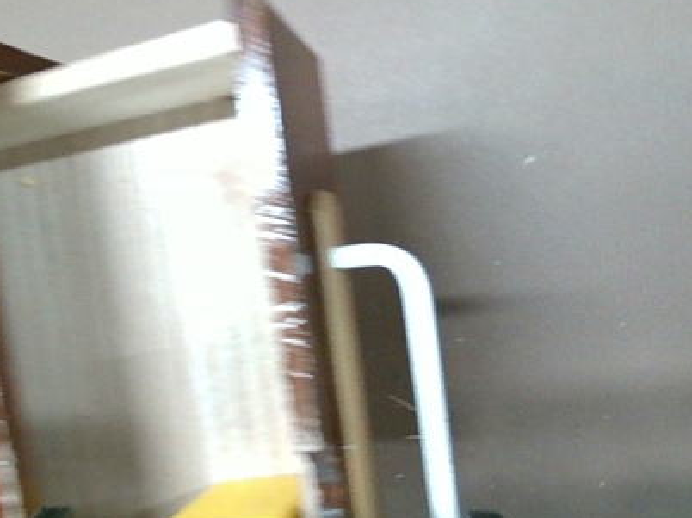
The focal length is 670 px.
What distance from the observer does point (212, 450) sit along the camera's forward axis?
0.863ft

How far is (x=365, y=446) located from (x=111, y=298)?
0.118 m

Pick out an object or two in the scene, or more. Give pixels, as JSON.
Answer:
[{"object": "handle", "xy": [426, 463]}]

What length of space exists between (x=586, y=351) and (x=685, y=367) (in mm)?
46

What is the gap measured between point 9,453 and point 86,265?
0.265 feet

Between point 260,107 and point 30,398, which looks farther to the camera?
point 30,398

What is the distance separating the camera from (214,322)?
264mm

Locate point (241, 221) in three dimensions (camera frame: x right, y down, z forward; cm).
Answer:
(-4.2, -1.5, 26.4)

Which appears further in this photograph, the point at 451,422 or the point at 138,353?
the point at 451,422

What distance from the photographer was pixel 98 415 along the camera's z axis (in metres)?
0.258

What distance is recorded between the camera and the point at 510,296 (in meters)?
0.370

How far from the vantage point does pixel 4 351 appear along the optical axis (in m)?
0.217

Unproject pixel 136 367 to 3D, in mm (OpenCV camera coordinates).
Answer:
(-86, 44, 264)

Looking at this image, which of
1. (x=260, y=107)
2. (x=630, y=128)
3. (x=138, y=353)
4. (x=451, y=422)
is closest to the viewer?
(x=260, y=107)

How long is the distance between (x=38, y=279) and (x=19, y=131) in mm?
58

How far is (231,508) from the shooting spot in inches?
8.89

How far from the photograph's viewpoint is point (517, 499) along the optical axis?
372 millimetres

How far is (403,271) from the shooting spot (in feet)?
0.745
